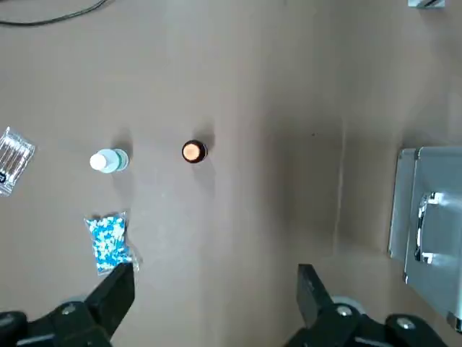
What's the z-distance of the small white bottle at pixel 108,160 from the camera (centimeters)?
51.7 cm, roughly.

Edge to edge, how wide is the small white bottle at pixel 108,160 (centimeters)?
Close to 4.6 cm.

